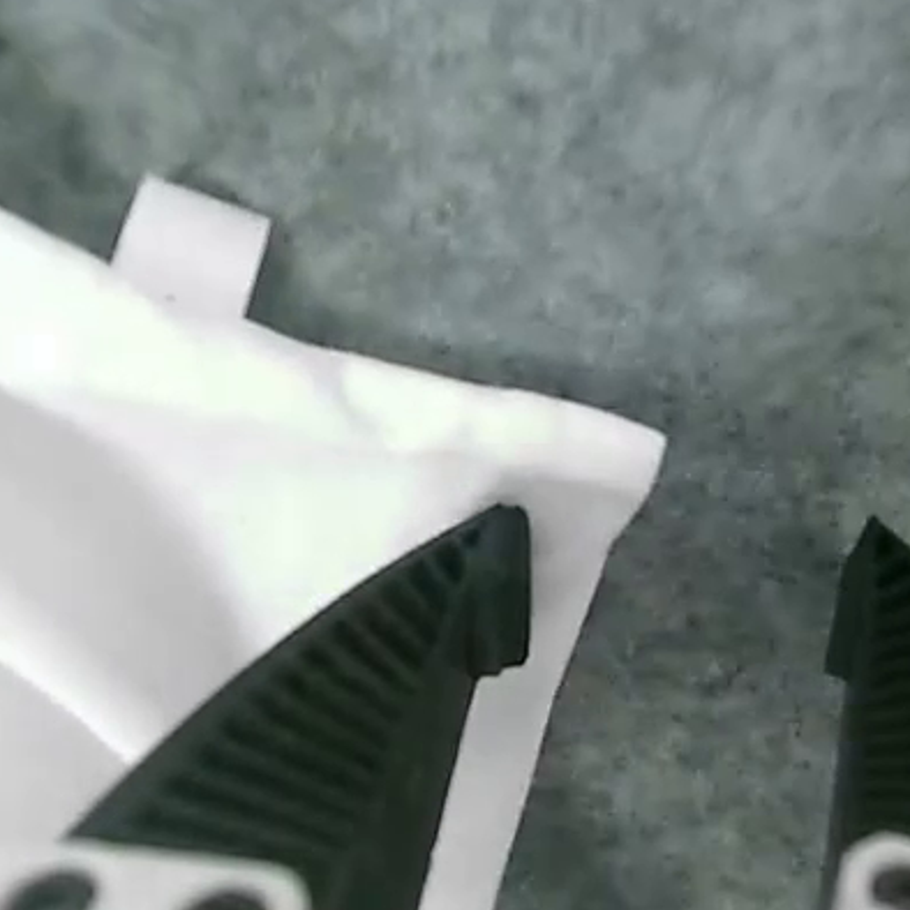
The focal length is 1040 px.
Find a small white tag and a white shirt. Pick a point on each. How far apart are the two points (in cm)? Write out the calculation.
Small white tag: pixel (192, 250), depth ≈ 11.3 cm
White shirt: pixel (178, 442), depth ≈ 11.3 cm
Difference across the image ≈ 2.1 cm
Depth difference = 11.3 - 11.3 = 0.0 cm
Total distance = √(difference across the image² + depth difference²) = √(2.1² + 0.0²) = 2.1 cm
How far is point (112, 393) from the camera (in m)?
0.111
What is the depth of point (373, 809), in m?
0.084
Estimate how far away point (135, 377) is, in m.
0.110
